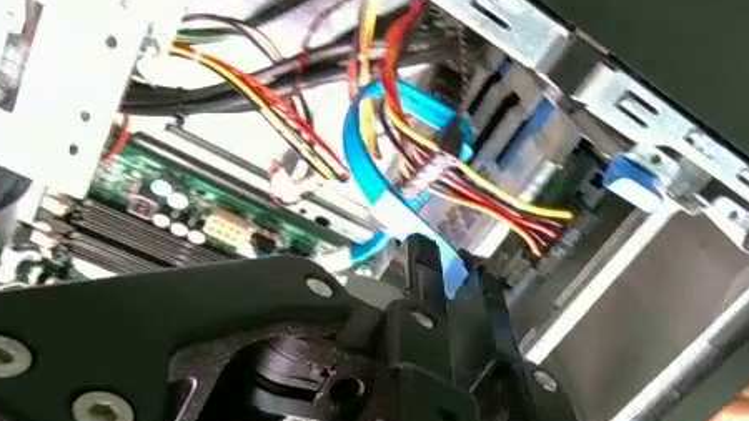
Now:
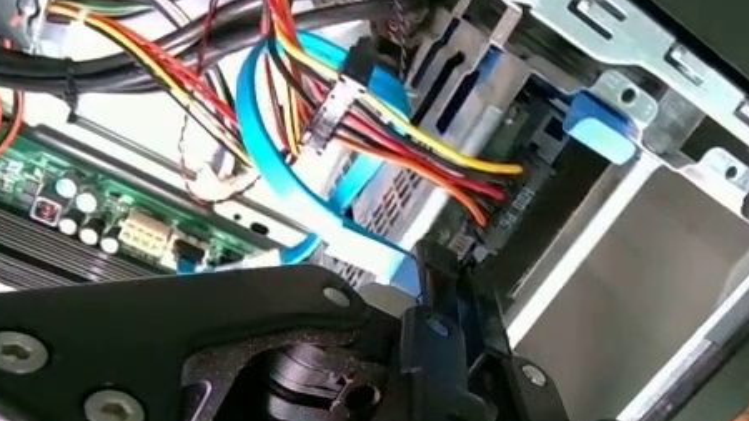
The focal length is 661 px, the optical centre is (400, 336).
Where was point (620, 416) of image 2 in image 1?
[634, 402]
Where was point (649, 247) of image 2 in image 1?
[666, 255]
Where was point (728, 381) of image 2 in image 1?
[723, 377]
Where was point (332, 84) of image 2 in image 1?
[432, 153]
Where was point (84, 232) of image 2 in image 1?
[174, 225]
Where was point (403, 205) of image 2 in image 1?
[468, 226]
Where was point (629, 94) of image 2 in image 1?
[657, 158]
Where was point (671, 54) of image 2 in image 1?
[690, 135]
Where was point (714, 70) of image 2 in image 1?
[723, 148]
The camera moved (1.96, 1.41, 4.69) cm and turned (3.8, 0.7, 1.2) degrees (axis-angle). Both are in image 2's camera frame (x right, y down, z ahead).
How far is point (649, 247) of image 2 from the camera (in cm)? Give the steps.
Match in image 1: (666, 255)
Lens distortion: small
With the camera's turn undone = (666, 255) rotated by (-3.8, -0.7, -1.2) degrees = (654, 294)
Parallax in y = 294 - 247 = 47 px
Pixels from centre = 294 - 336 = -42 px
Depth = (focal length · move down - pixels from centre · move ahead) / parallax = (661 · 1.41 - (-42) · 4.69) / 47 = (932.01 - (-196.98)) / 47 = 1128.99 / 47 = 24.0 cm
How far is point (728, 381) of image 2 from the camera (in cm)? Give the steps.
Match in image 1: (723, 377)
Lens distortion: small
With the camera's turn undone = (723, 377) rotated by (-3.8, -0.7, -1.2) degrees = (716, 414)
Parallax in y = 414 - 381 = 33 px
Pixels from centre = 414 - 336 = 78 px
Depth = (focal length · move down - pixels from centre · move ahead) / parallax = (661 · 1.41 - 78 · 4.69) / 33 = (932.01 - 365.82) / 33 = 566.19 / 33 = 17.2 cm
